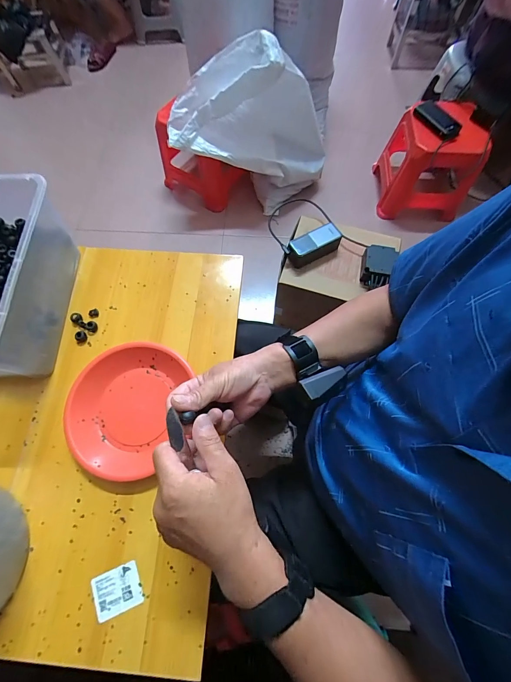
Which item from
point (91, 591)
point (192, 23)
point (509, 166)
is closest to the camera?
point (91, 591)

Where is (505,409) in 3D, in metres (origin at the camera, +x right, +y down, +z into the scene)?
(0.158, 0.044, 0.190)

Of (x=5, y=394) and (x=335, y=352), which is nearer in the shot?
(x=335, y=352)

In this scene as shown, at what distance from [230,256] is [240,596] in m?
0.477

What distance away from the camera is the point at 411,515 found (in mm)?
248

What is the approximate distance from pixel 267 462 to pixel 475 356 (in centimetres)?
77.7

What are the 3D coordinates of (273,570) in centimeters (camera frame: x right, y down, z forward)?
(1.5, 19.8, 25.9)

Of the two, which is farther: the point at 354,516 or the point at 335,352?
the point at 335,352

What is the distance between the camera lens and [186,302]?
0.528 metres

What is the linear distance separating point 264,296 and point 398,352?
81.1 cm

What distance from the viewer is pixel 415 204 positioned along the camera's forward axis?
41.81 inches

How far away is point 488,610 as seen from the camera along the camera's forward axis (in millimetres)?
184

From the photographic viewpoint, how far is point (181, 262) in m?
0.552

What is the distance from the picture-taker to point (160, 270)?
550 mm

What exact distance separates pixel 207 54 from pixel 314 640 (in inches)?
58.85

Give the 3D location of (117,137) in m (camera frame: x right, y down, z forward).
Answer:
(-0.631, -0.932, 1.376)

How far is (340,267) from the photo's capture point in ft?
2.480

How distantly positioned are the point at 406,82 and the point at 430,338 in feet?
5.159

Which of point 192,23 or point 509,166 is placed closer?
point 192,23

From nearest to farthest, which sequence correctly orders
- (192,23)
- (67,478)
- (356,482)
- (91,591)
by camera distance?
1. (356,482)
2. (91,591)
3. (67,478)
4. (192,23)

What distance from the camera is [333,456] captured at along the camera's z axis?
0.403m

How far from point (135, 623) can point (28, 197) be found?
613mm

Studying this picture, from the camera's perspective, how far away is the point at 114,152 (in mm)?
1389
